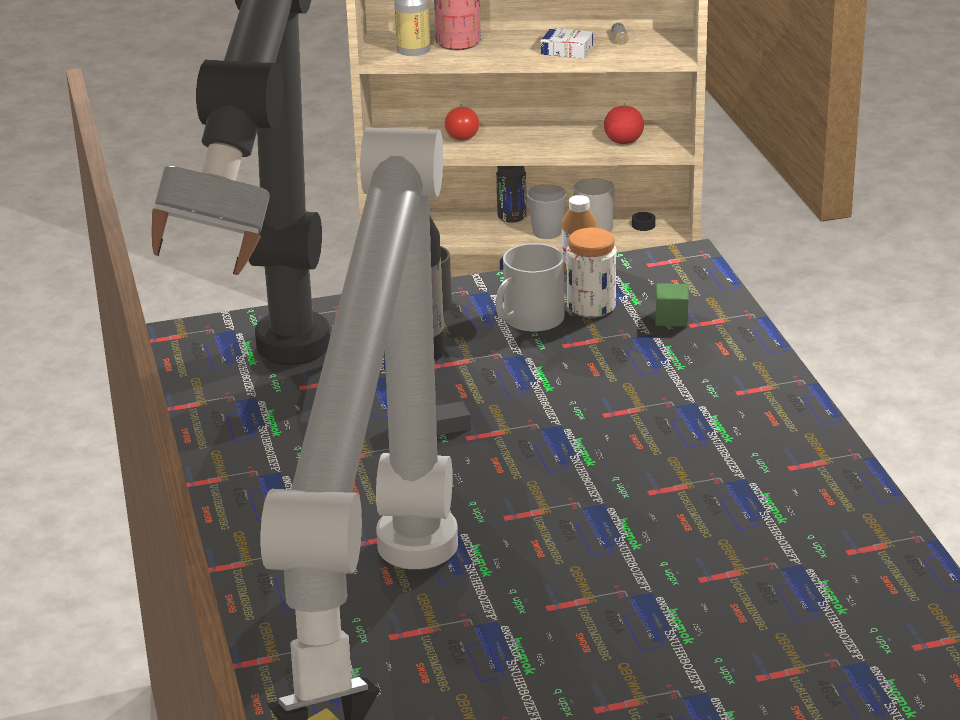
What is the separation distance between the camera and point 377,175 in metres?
2.322

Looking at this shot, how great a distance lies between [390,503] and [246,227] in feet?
1.225

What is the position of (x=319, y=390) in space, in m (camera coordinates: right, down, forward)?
(-0.159, 0.030, 2.102)

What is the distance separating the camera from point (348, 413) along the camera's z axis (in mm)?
2069

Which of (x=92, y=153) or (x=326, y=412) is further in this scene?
(x=92, y=153)

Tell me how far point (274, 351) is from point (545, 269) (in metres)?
0.416

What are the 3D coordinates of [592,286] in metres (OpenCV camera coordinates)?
(0.161, -0.105, 3.050)

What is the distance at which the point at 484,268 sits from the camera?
447.5cm

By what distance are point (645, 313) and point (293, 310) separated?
515 mm

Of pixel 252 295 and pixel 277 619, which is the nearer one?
pixel 277 619

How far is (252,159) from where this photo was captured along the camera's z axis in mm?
5112

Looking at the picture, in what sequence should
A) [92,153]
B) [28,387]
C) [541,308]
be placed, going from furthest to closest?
[28,387]
[541,308]
[92,153]

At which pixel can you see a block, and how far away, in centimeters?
(672,305), 303.7 centimeters

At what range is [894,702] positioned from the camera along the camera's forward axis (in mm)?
2346

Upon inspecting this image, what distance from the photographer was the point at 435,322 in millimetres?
2961

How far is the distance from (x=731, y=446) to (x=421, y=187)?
2.200 feet

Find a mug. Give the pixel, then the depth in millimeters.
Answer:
(532, 287), 3017 millimeters

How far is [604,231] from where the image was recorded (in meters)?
3.064

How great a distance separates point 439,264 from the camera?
2.930 metres
